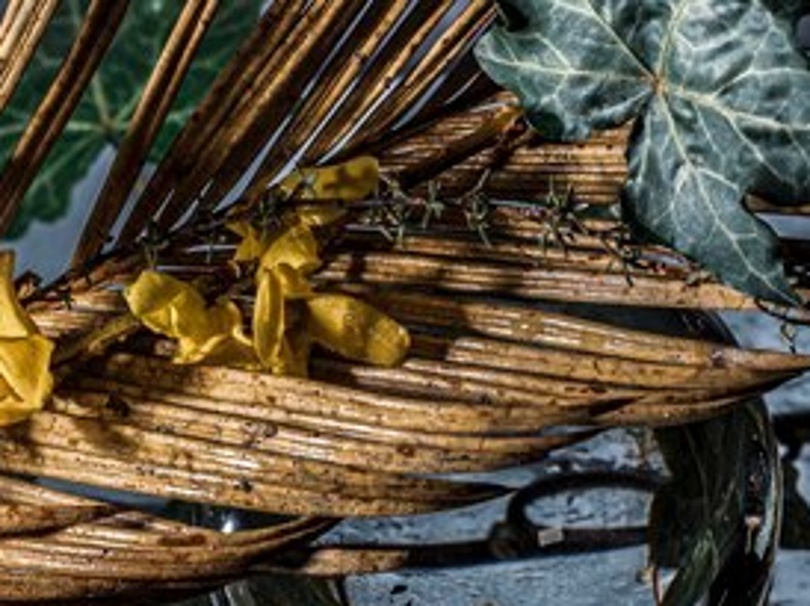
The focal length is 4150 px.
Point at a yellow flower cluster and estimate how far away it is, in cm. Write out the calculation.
Location: (279, 291)
Edge pixels: (175, 341), (379, 181)
Apparent size = √((379 − 175)² + (341 − 181)²) = 259 px
Real size ≈ 4.1 cm
Depth = focal length × real size ÷ apparent size = 4150 × 4.1 ÷ 259 = 65.7 cm
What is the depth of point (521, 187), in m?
0.679
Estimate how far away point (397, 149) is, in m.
0.688
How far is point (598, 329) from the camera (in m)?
0.661
